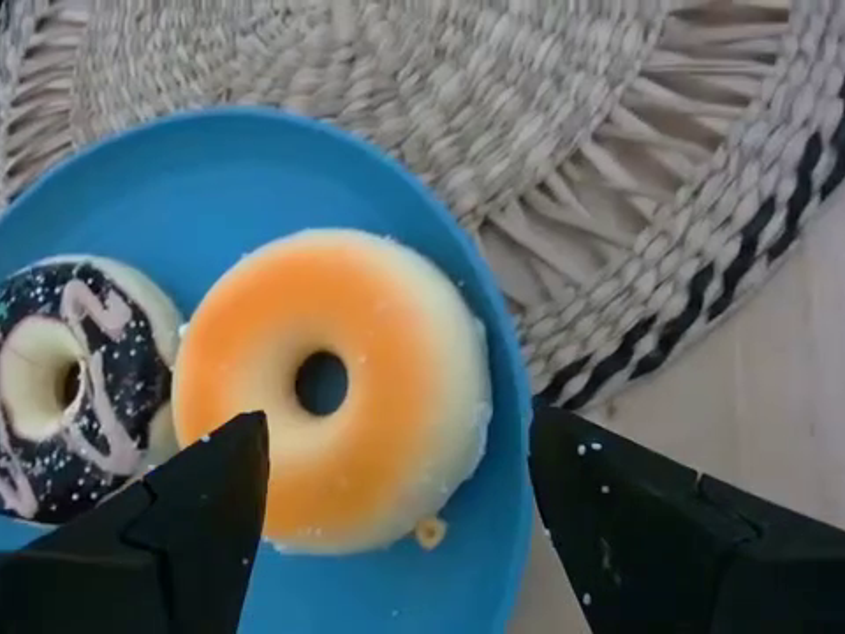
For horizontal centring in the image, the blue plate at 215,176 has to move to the right.
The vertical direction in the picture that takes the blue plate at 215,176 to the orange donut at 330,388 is down.
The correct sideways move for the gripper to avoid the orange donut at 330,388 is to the right.
